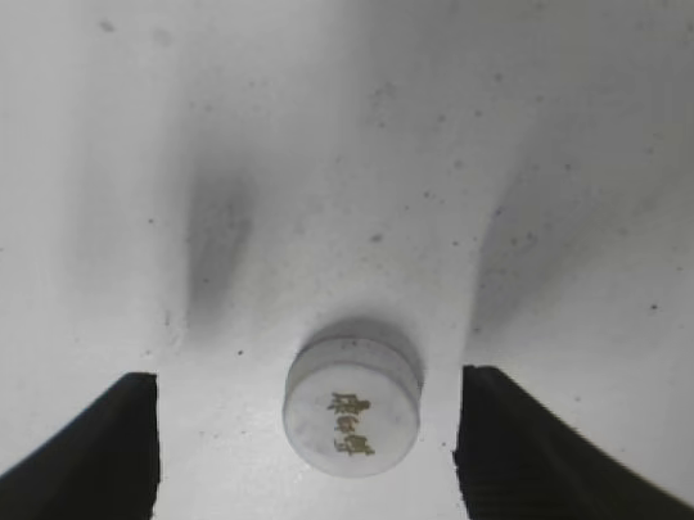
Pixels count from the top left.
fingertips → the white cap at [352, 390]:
0.012 metres
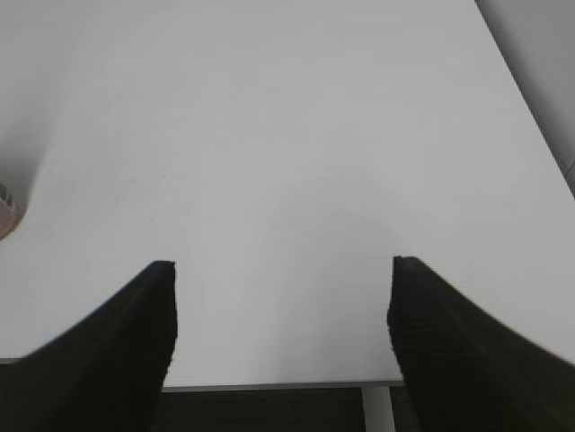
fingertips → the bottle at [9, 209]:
0.364 metres
